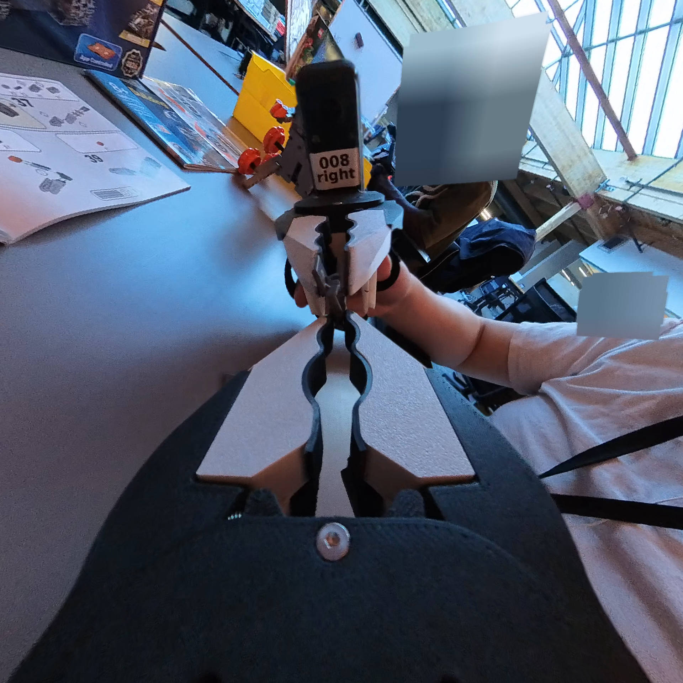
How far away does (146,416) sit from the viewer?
0.144m

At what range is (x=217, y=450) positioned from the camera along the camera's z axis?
2.76 inches

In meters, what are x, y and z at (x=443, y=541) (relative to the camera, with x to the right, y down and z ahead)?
(0.018, 0.035, 0.050)

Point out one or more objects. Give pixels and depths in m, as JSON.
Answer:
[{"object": "open booklet", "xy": [66, 155], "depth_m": 0.206}, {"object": "glossy blue booklet", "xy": [173, 118], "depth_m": 0.361}]

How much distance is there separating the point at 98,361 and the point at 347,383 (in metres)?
0.186

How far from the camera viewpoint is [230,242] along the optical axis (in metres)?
0.286

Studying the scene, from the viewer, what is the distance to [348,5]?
281.9 centimetres

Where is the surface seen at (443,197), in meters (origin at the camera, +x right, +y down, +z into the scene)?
(0.384, -0.543, 1.084)

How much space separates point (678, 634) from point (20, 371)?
1.307ft

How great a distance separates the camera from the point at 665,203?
4.285 meters

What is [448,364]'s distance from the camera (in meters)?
0.396

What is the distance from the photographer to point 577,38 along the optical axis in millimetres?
4776

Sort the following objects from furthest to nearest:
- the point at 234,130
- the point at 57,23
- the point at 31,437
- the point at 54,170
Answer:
the point at 234,130, the point at 57,23, the point at 54,170, the point at 31,437

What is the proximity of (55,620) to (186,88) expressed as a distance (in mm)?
643

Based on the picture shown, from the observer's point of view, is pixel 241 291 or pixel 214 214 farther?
pixel 214 214

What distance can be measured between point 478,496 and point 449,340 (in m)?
0.326

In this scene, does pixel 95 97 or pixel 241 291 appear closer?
pixel 241 291

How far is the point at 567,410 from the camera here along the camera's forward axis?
31.3 centimetres
